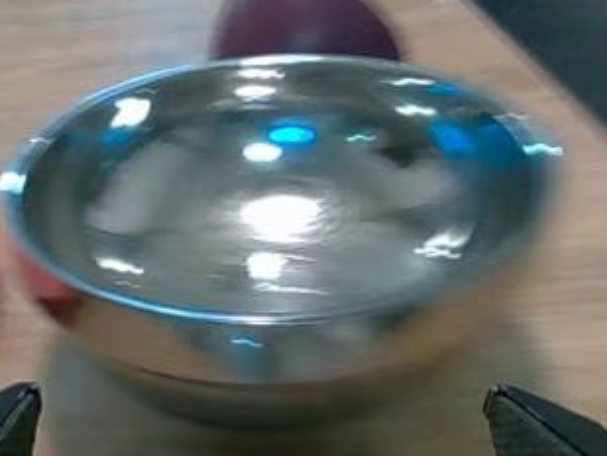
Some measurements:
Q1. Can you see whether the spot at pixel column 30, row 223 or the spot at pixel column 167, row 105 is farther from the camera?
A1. spot at pixel column 167, row 105

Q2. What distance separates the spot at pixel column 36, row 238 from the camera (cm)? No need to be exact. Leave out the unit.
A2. 22

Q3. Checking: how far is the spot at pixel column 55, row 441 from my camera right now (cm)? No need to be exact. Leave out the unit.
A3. 21

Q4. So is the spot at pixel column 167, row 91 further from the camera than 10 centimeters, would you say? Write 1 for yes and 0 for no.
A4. 1

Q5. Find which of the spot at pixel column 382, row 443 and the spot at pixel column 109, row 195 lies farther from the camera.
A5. spot at pixel column 109, row 195

